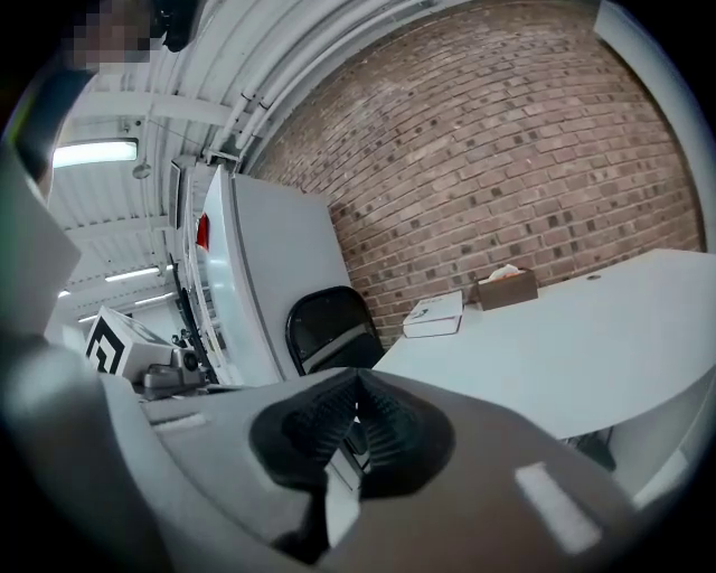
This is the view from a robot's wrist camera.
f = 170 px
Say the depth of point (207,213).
54.3 cm
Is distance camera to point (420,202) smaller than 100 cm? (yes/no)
Yes
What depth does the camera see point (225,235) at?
43.6 cm
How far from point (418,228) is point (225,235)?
74.6 cm
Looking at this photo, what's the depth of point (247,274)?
48.3 cm
